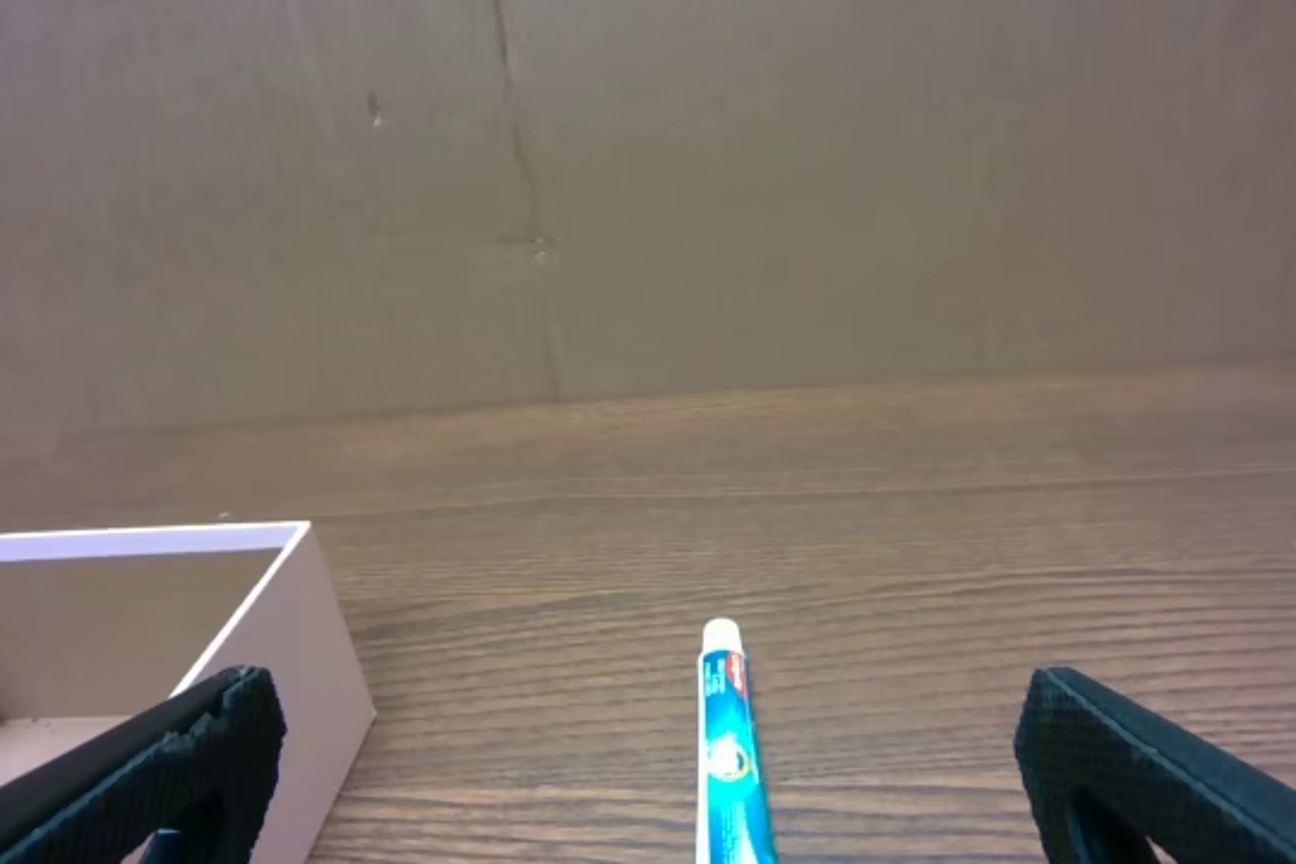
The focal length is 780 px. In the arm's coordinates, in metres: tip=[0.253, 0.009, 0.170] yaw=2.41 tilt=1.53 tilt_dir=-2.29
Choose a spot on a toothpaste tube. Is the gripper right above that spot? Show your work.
Toothpaste tube: pixel (733, 802)
Going straight down, the gripper lands: below the picture
Offset right in the picture: about 0.016 m
Offset up in the picture: about 0.117 m
Picture right, in the arm's axes = (cos(yaw), sin(yaw)) = (cos(2.41), sin(2.41)) = (-0.744, 0.668)
Picture up, in the arm's axes = (-sin(yaw), cos(yaw)) = (-0.668, -0.744)
Move = offset right * picture right + offset up * picture up = 0.016 * (-0.744, 0.668) + 0.117 * (-0.668, -0.744) = (-0.090, -0.076) m
Target = tip + move = (0.253, 0.009) + (-0.090, -0.076) = (0.163, -0.067) m
Distance to move = sqrt((-0.090)^2 + (-0.076)^2) = 0.118 m
Lined up (within 0.02 m)? 0.118 >= 0.02, so no
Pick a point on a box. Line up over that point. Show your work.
Box: pixel (56, 627)
Going straight down, the gripper lands: below the picture
Offset right in the picture: about -0.272 m
Offset up in the picture: about 0.192 m
Picture right, in the arm's axes = (cos(yaw), sin(yaw)) = (cos(2.41), sin(2.41)) = (-0.744, 0.668)
Picture up, in the arm's axes = (-sin(yaw), cos(yaw)) = (-0.668, -0.744)
Move = offset right * picture right + offset up * picture up = -0.272 * (-0.744, 0.668) + 0.192 * (-0.668, -0.744) = (0.074, -0.325) m
Target = tip + move = (0.253, 0.009) + (0.074, -0.325) = (0.327, -0.316) m
Distance to move = sqrt(0.074^2 + (-0.325)^2) = 0.333 m
Lined up before moving (within 0.02 m)? 0.333 >= 0.02, so no
